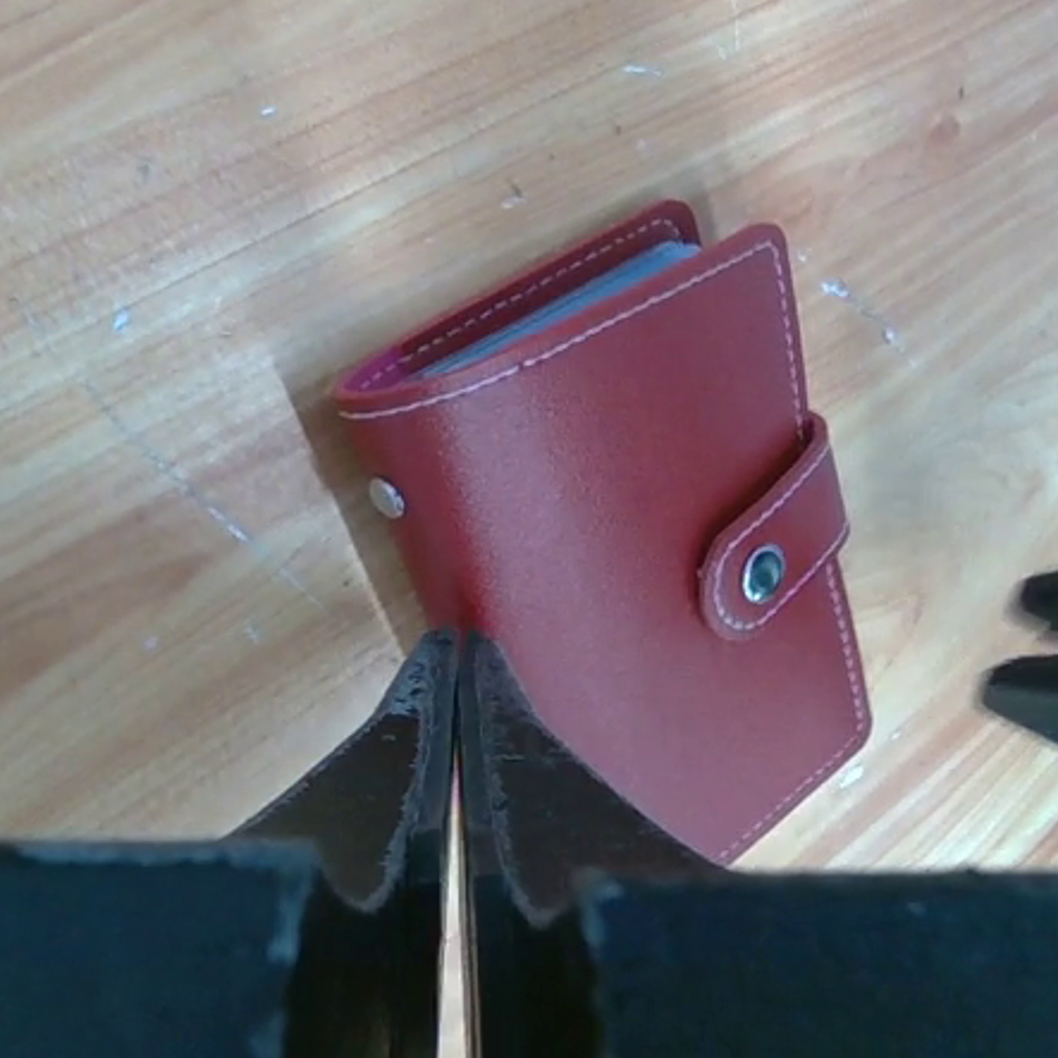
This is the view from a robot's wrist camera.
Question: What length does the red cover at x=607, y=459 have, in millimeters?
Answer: About 108 millimeters, I think.

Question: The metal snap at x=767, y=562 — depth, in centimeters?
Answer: The metal snap at x=767, y=562 sits about 17.0 centimeters away.

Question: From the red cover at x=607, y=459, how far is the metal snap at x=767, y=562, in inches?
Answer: Looks like 1.5 inches.

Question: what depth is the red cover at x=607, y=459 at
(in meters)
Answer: Depth: 0.151 meters.

